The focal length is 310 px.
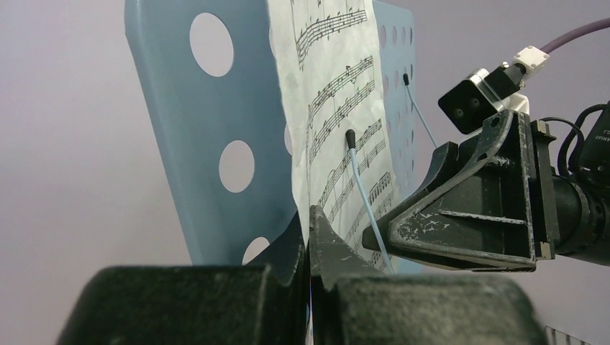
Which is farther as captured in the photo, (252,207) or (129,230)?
(129,230)

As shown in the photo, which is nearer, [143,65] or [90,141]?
[143,65]

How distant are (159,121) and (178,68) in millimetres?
17

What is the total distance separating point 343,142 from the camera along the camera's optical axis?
0.187 metres

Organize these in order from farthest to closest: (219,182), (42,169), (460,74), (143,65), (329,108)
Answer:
1. (460,74)
2. (42,169)
3. (329,108)
4. (219,182)
5. (143,65)

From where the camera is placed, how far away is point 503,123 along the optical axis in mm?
198

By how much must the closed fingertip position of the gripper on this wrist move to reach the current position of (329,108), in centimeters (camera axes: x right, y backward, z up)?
(1.0, -1.6, 5.3)

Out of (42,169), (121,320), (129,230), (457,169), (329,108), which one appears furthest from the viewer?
(129,230)

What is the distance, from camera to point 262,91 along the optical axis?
0.430ft

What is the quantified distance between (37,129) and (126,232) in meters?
0.213

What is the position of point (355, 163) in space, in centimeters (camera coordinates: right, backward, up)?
(3.0, -20.3, 0.6)

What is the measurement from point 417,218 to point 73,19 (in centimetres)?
49.0

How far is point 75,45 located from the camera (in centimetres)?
41.2

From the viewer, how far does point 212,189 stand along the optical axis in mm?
111

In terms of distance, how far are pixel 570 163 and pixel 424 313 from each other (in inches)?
10.92

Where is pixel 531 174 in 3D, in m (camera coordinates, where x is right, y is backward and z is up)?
(0.139, -0.192, -0.001)

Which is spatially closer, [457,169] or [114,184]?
[457,169]

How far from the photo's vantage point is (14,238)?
0.414m

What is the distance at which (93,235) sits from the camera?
0.496m

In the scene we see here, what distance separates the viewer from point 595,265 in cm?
71.9

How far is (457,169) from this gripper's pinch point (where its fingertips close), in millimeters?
139

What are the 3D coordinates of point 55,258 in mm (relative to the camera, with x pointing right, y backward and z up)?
(-381, -458, -128)

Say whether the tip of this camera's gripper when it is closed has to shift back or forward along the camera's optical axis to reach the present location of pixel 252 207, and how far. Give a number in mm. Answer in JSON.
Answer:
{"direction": "back", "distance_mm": 20}

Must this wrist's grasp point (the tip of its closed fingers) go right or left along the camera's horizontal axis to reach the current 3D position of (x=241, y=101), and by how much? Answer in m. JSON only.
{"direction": "left", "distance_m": 0.027}

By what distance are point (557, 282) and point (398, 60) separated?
79.2 centimetres

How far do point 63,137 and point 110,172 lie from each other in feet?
0.273

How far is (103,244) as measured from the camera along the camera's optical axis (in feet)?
1.682
